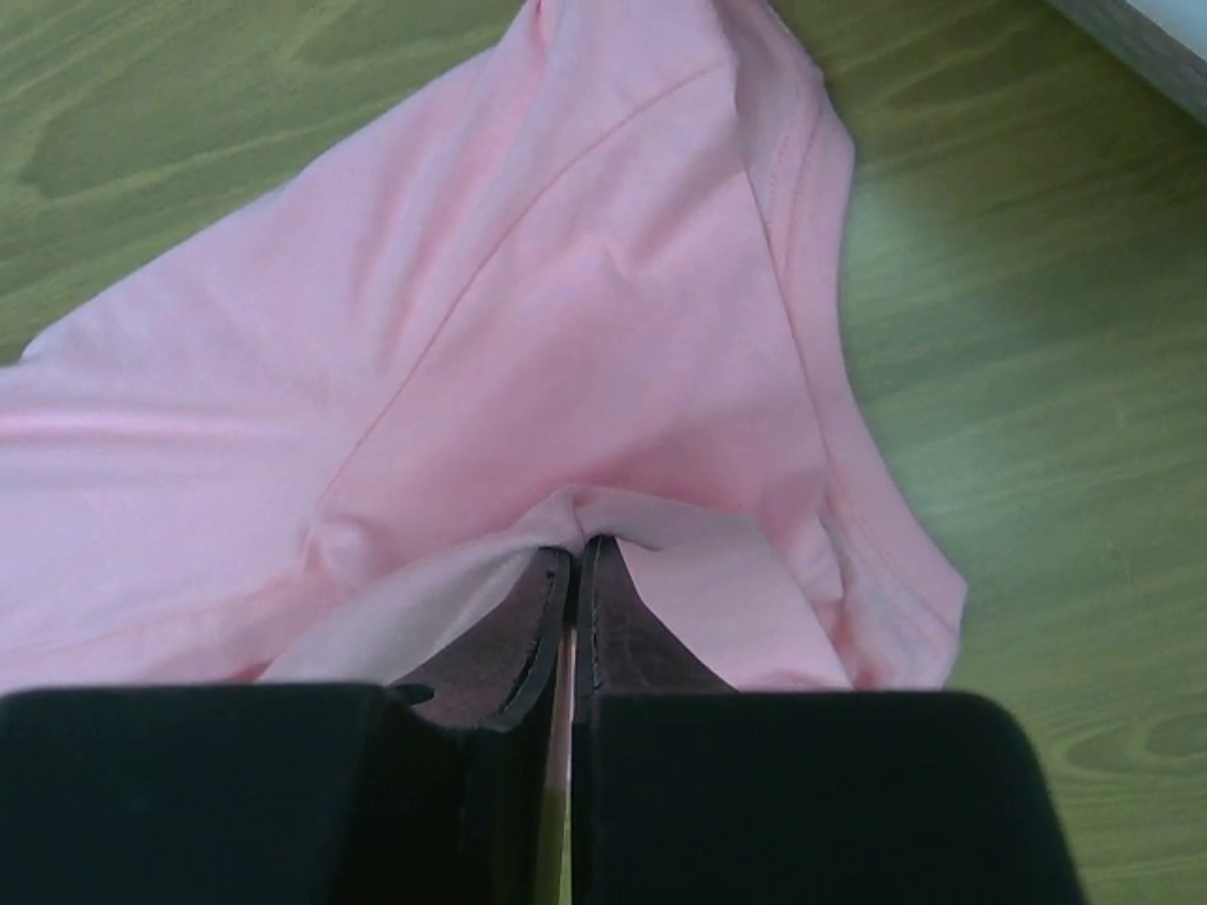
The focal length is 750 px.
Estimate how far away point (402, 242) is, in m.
0.235
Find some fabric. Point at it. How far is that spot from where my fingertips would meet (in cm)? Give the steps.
Where the fingertips would meet: pixel (580, 554), depth ≈ 14.9 cm
Fabric: pixel (530, 319), depth ≈ 23.1 cm
Forward = object depth − fingertip depth = 23.1 − 14.9 = 8.2 cm
Right of the fingertips ≈ -1.8 cm
Down from the fingertips ≈ -6.2 cm
Distance = √(forward² + right² + down²) = √(8.2² + (-1.8)² + (-6.2)²) = 10.4 cm
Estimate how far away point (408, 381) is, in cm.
24.3
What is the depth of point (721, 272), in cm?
22.0
